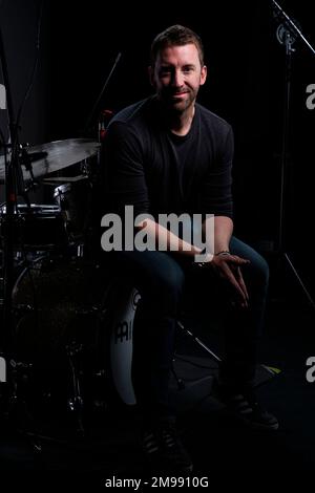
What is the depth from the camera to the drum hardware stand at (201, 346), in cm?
257.7
